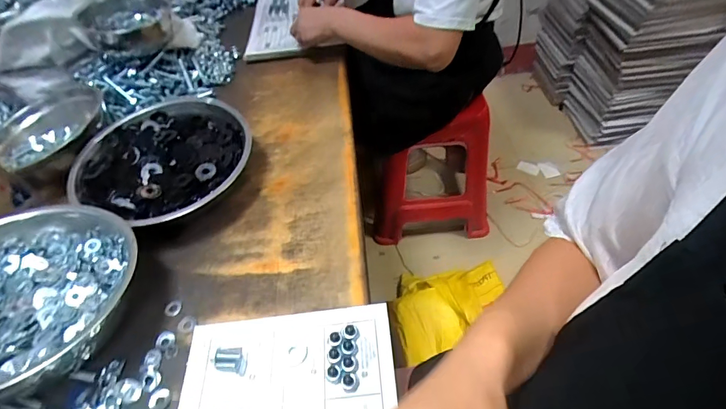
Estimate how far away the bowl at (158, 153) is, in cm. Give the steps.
Edge pixels: (69, 202), (242, 116)
True size: about 30.0 cm
Size in pixels = sqrt((242 - 69)^2 + (202 - 116)^2) = 193 px
Focal length: about 400 px
Depth = focal length * true size / size in pixels = 400 * 30.0 / 193 = 62.2 cm
